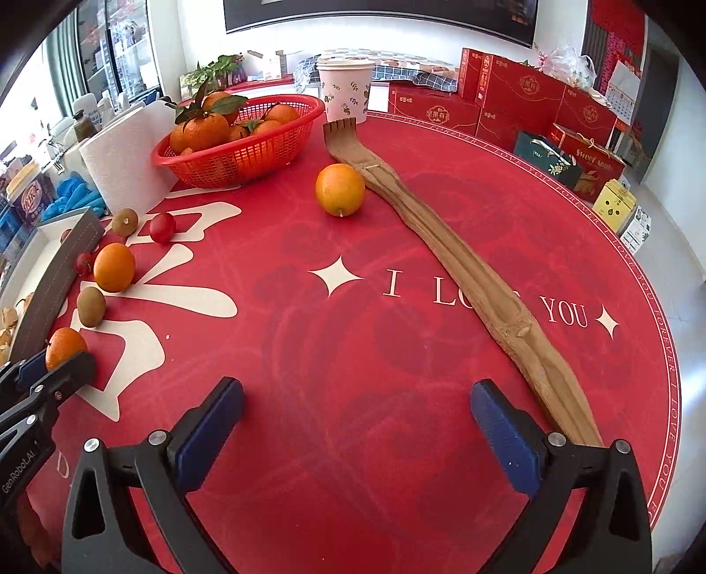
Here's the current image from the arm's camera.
> Estimate depth: the loose orange at (x=340, y=189). [cm] Format: JSON
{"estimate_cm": 15.7}
> Please report the distance between the lens and pixel (x=169, y=394). [cm] Format: JSON
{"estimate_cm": 10.9}
> Find the depth of pixel (x=232, y=215). [cm] Format: JSON
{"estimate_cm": 18.4}
> What's the additional depth of pixel (x=246, y=177) compared with the long brown wooden back-scratcher at (x=463, y=274) (cm)? Format: JSON
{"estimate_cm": 5.4}
> How far is pixel (x=351, y=421) from me, looking through this camera (cm)? Format: JSON
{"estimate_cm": 10.7}
> Which is closest to the camera between pixel (x=192, y=174) and pixel (x=504, y=302)? Format: JSON
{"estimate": "pixel (x=504, y=302)"}
> What's the depth of pixel (x=551, y=184) in this frame (cm)? Format: JSON
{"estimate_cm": 23.1}
